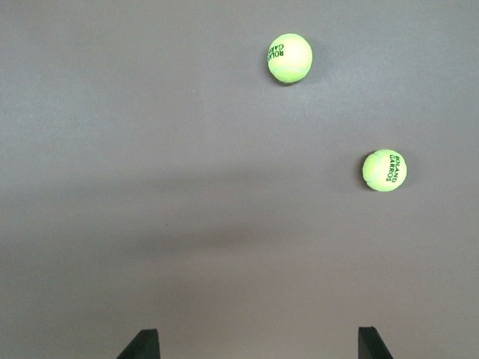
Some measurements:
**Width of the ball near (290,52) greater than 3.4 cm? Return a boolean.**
true

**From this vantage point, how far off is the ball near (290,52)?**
~48.0 cm

